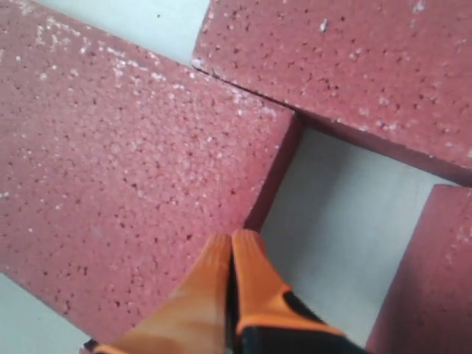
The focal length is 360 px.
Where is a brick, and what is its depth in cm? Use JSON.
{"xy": [135, 155], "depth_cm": 15.2}
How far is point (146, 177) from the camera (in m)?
0.15
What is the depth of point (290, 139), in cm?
14.7
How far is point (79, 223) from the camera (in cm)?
15.8
